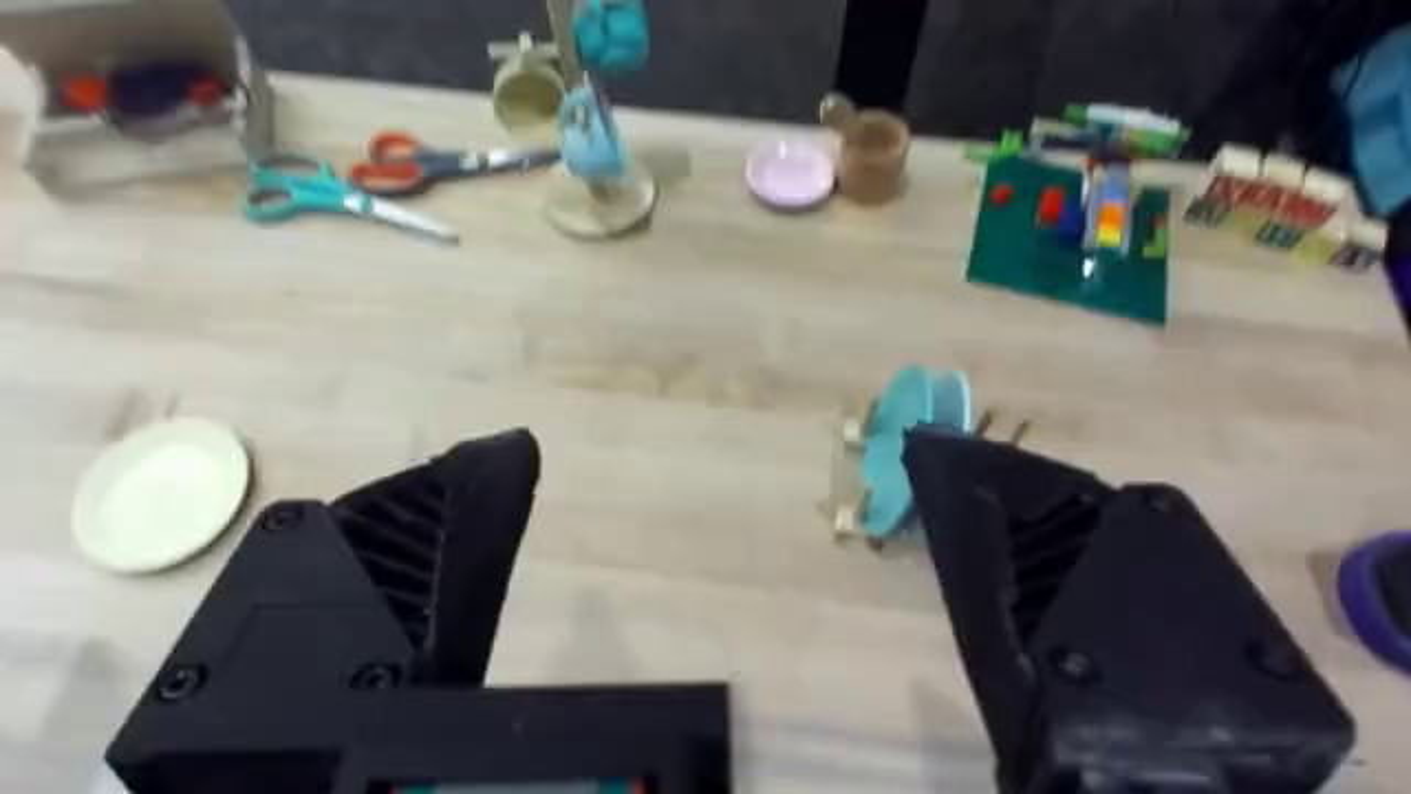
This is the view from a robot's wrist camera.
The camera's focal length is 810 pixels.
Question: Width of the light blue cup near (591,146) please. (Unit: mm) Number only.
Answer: 39

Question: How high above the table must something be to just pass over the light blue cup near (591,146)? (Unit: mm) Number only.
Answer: 134

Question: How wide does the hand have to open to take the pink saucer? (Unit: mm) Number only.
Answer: 78

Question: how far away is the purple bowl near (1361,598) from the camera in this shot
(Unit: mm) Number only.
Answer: 522

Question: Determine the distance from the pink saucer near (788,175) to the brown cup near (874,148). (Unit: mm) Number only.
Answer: 78

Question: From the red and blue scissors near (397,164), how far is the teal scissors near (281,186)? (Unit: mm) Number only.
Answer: 101

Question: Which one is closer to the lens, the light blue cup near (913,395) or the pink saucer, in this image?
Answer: light blue cup

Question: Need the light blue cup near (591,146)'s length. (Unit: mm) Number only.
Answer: 64

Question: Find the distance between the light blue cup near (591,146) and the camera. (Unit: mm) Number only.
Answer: 596

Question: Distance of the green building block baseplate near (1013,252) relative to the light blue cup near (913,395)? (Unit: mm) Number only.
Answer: 253

